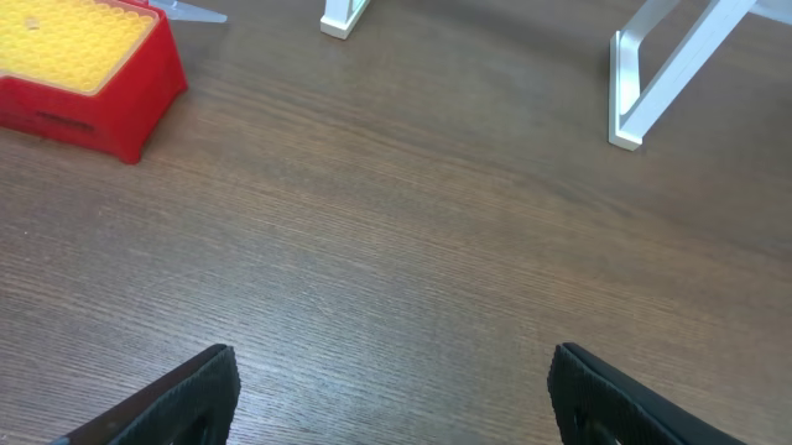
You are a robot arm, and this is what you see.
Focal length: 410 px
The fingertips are 14.5 cm off the table.
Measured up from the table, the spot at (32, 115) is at 2.4 cm.
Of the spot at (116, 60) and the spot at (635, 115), the spot at (635, 115) is lower.
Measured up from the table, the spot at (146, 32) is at 5.9 cm.
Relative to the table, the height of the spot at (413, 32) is 0.0 cm.
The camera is 24.6 cm above the table.
